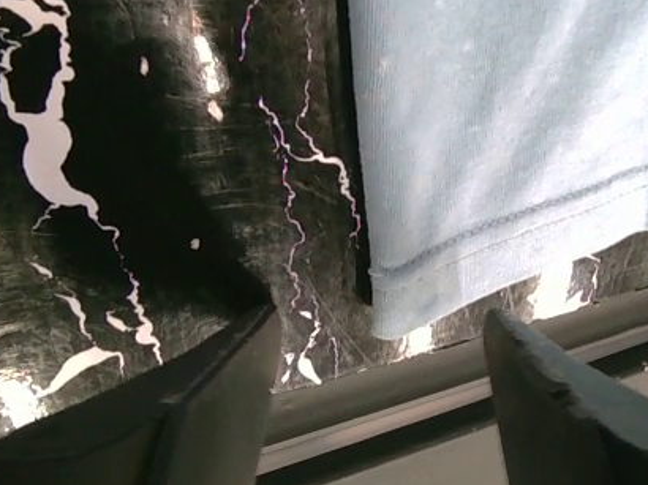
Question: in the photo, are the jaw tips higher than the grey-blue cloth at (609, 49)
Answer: No.

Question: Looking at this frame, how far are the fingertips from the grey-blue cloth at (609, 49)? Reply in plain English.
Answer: About 0.089 meters from the grey-blue cloth at (609, 49).

